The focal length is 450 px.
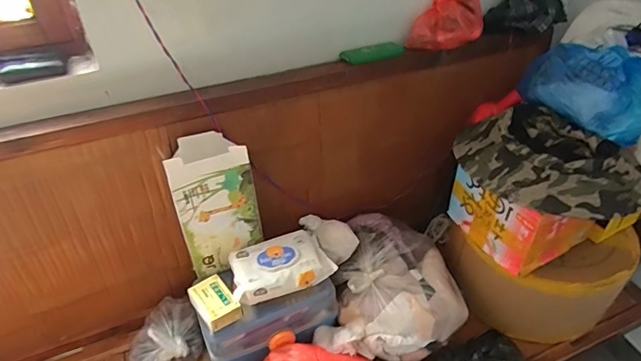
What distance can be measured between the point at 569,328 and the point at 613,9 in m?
0.76

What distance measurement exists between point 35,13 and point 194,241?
52.0 cm

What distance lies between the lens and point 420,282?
39.53 inches

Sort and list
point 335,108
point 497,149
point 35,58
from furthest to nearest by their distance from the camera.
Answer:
point 335,108, point 497,149, point 35,58

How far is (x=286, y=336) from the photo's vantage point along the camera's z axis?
96.8 cm

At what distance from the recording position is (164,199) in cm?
94.8

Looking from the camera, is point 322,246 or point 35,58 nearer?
point 35,58

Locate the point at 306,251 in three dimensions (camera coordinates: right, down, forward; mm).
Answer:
(-31, 157, 994)

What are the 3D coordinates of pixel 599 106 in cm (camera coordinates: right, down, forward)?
(52.0, -13.7, 83.6)

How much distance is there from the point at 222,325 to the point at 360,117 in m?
0.55

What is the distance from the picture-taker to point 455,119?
1.15m

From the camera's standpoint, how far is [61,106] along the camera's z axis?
2.752 ft

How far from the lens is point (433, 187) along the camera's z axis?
1.25m

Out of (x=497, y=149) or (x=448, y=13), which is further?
(x=448, y=13)

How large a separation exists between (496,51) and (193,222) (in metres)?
0.82

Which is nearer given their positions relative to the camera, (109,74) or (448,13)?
(109,74)

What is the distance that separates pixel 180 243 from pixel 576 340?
966 millimetres

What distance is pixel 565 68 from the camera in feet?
2.86

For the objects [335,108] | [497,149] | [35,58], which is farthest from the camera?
[335,108]

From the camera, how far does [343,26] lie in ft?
3.48

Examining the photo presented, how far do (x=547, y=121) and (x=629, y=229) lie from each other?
372 mm

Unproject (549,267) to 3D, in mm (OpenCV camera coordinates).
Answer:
(496, 188, 969)

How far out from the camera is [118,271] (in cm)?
100.0
